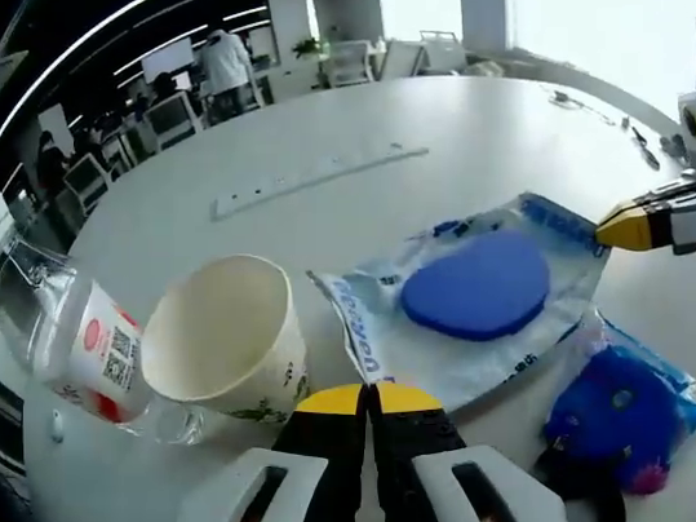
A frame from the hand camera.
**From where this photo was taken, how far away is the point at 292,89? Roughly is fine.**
2.47 meters

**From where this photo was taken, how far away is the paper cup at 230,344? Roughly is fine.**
0.13 meters

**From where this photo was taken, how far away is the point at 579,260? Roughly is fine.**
0.15 meters

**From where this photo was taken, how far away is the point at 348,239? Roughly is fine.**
0.24 meters

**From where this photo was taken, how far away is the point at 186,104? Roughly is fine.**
1.75 meters

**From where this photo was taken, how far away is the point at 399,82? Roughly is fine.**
0.75 meters

